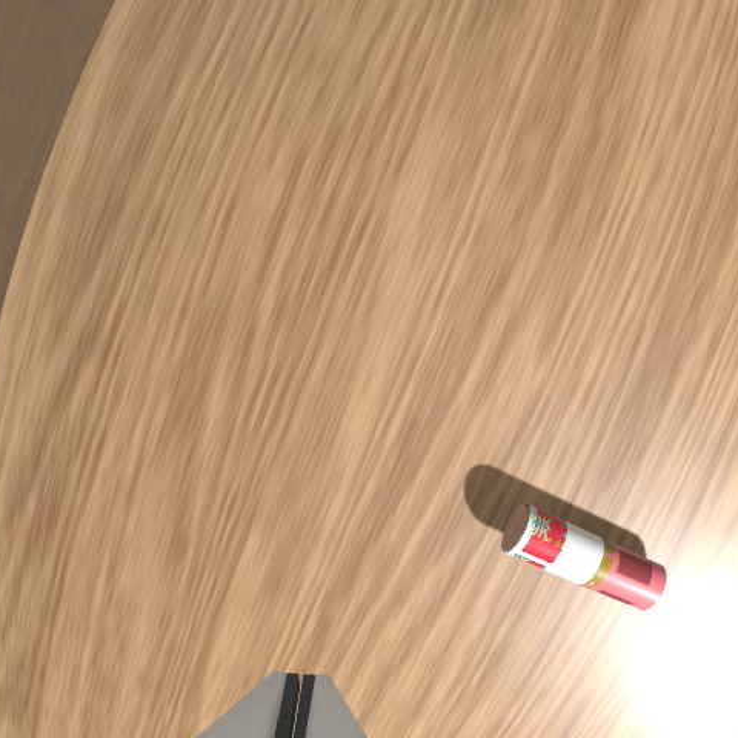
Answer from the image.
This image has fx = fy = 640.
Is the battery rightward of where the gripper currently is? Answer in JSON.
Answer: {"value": true}
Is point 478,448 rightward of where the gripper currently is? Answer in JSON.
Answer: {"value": true}
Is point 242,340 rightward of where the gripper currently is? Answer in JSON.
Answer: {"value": false}
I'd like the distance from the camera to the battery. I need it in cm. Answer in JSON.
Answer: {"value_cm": 22.6}
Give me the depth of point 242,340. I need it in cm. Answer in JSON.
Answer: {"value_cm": 23.8}
